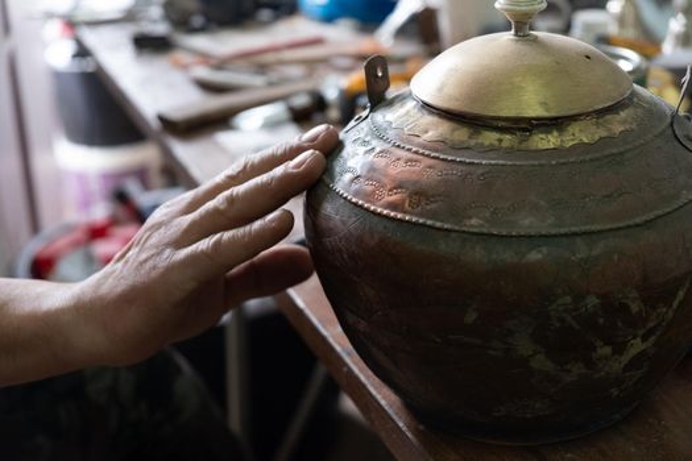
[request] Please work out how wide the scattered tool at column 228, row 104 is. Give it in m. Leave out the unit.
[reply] 0.03
